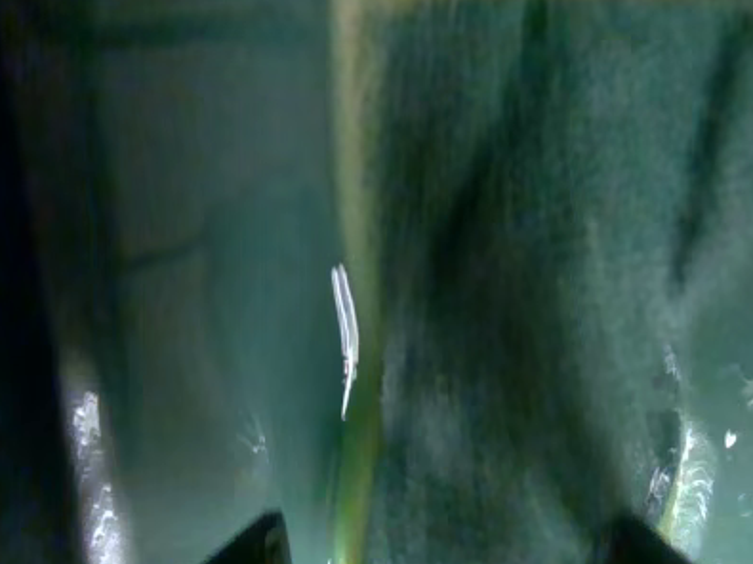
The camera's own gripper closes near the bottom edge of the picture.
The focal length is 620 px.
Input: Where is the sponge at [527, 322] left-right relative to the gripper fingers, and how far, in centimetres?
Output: right: 1.3 cm
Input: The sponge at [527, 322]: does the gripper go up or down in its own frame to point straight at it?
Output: up
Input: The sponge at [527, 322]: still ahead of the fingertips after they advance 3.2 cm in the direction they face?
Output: no
